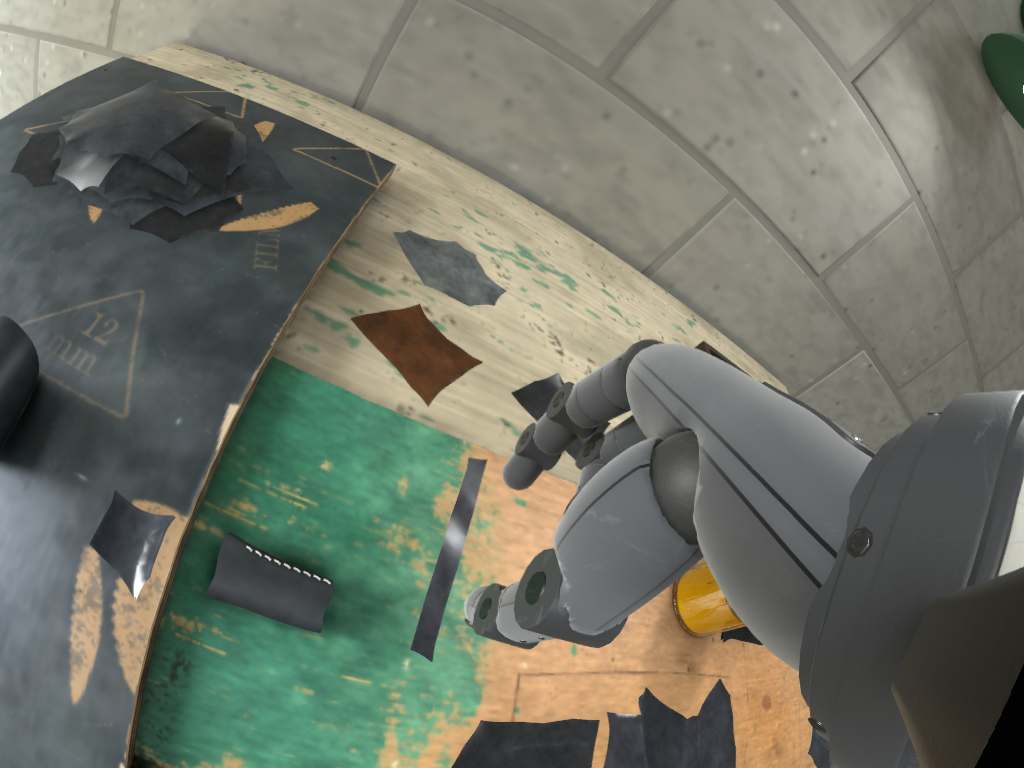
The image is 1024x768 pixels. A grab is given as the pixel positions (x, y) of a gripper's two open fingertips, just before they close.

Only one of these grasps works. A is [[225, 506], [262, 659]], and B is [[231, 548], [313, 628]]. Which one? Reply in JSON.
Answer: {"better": "A", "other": "too_narrow"}

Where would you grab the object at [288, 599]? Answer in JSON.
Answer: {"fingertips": [[259, 642], [283, 538]]}

